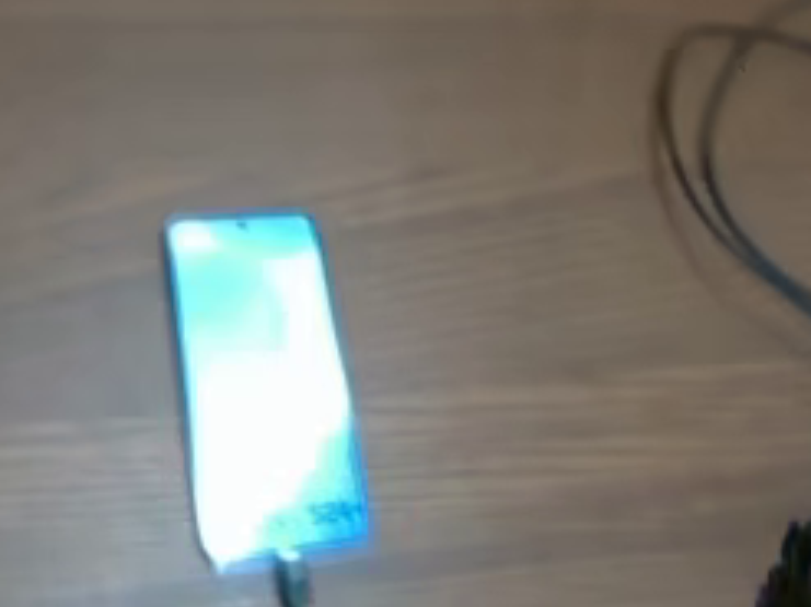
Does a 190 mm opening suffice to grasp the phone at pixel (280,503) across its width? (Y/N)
Y
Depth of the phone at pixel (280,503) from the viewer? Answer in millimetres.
474 mm
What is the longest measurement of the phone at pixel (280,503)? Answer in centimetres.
16.1 cm
